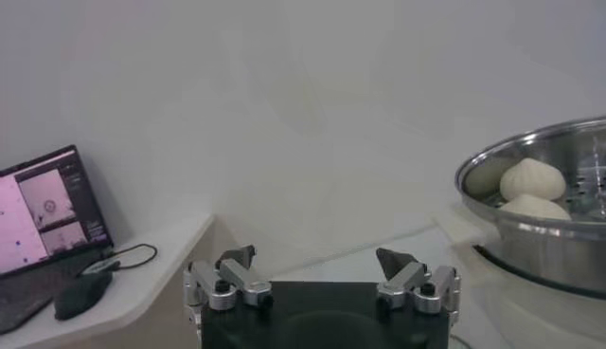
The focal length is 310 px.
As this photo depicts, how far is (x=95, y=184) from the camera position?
0.749 m

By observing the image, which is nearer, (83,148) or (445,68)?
(445,68)

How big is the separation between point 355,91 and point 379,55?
0.281ft

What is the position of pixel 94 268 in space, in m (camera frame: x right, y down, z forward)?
(-0.421, 0.186, 0.618)

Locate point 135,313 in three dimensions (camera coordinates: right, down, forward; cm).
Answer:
(-23.6, 19.3, 43.3)

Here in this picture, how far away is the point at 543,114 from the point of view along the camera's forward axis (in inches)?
25.21

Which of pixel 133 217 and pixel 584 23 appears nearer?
pixel 584 23

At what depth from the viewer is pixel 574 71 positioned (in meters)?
0.609

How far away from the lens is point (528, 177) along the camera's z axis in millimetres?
422

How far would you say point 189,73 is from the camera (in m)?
0.674

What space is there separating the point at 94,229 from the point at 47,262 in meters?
0.155

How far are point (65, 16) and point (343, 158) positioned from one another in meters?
0.668

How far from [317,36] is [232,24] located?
0.179 metres

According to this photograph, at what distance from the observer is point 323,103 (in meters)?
0.677

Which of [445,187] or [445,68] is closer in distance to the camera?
[445,68]

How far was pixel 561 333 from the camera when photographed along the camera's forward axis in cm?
32.1

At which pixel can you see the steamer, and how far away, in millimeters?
(569, 237), 264 millimeters

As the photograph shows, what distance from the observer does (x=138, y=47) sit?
2.184 feet

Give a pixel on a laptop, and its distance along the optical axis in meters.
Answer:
[42, 213], 0.735 meters
